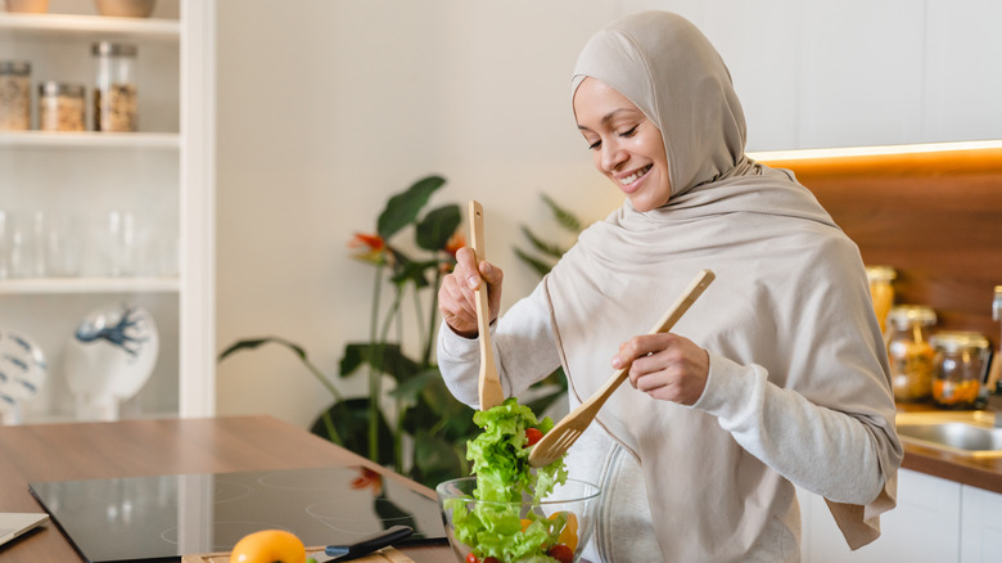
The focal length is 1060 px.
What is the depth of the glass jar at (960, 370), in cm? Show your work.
Edge pixels: (960, 331), (960, 409)
Physical size ≈ 20.2 cm
Apparent size = 409 − 331 = 78 px
Depth = focal length × physical size / apparent size = 1060 × 20.2 / 78 = 274.5 cm
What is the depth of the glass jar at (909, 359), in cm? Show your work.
Edge pixels: (913, 305), (906, 402)
Physical size ≈ 26.4 cm
Apparent size = √((913 − 906)² + (402 − 305)²) = 97 px
Depth = focal length × physical size / apparent size = 1060 × 26.4 / 97 = 288.5 cm
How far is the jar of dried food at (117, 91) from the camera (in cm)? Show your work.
Edge pixels: (113, 42), (114, 132)
Physical size ≈ 25.2 cm
Apparent size = √((114 − 113)² + (132 − 42)²) = 90 px
Depth = focal length × physical size / apparent size = 1060 × 25.2 / 90 = 296.8 cm
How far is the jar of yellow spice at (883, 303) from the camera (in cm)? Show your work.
Edge pixels: (870, 266), (883, 333)
Physical size ≈ 19.0 cm
Apparent size = √((883 − 870)² + (333 − 266)²) = 68 px
Depth = focal length × physical size / apparent size = 1060 × 19.0 / 68 = 296.2 cm
